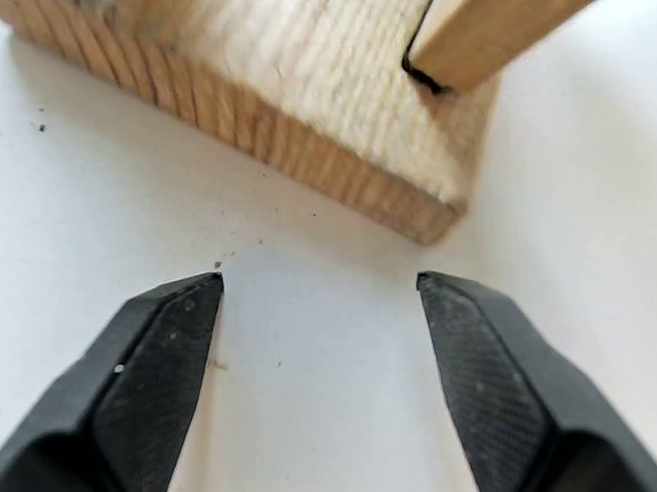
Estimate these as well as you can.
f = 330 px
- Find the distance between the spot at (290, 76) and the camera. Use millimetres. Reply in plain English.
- The range from the camera to the spot at (290, 76) is 94 mm.
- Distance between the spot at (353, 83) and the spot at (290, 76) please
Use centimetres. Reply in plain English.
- The estimated distance from the spot at (290, 76) to the spot at (353, 83) is 1.9 cm.
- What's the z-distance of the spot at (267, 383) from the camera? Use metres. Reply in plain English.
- The spot at (267, 383) sits 0.095 m from the camera.
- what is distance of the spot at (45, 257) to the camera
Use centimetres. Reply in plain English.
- Relative to the camera, the spot at (45, 257) sits at a depth of 9.0 cm.
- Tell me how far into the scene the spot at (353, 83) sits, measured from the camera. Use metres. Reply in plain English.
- The distance from the camera to the spot at (353, 83) is 0.101 m.
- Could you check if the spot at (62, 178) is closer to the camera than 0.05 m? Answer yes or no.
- no
